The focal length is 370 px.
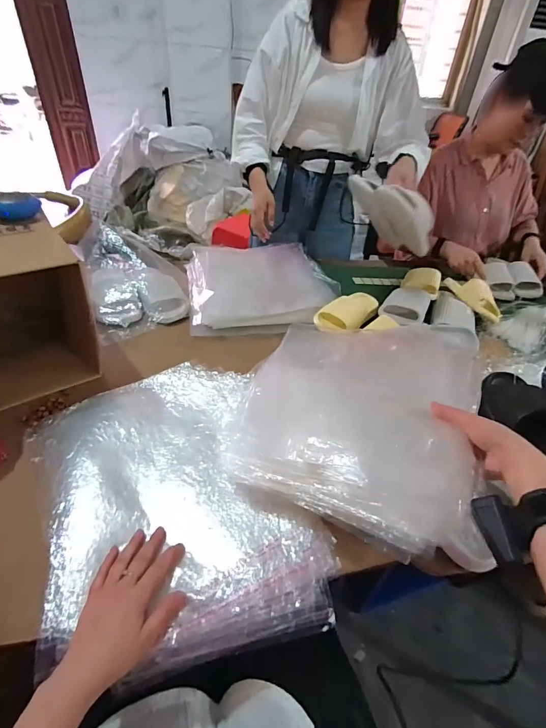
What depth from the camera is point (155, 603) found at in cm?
43.3

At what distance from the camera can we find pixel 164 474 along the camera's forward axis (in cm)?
57.0

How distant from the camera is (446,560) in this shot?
19.90 inches

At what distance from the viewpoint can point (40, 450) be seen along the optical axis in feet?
1.94

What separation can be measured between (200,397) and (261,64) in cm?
96.4

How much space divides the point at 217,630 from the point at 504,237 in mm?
1656

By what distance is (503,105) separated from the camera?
3.944 feet

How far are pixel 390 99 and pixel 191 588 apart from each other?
1293mm

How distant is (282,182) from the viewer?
119.3 centimetres

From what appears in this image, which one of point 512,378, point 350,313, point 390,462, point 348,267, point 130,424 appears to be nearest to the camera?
point 390,462

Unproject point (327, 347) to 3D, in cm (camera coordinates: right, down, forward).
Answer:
(10.3, -3.0, 69.8)

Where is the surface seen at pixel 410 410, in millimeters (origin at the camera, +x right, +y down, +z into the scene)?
(200, 68, 531)

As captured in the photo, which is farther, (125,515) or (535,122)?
(535,122)

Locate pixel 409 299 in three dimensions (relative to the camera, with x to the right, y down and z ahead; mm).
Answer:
(366, -172, 988)

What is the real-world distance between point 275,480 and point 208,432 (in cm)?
18.9

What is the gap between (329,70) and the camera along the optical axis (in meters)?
1.03

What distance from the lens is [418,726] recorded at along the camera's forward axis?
3.128ft

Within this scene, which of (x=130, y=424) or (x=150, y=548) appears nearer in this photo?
(x=150, y=548)

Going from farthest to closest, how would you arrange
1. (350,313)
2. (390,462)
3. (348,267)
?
(348,267), (350,313), (390,462)

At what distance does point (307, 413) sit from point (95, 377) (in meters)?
0.45

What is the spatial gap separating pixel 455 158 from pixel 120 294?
3.902 ft

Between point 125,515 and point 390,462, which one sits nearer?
point 390,462

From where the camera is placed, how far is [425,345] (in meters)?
0.69
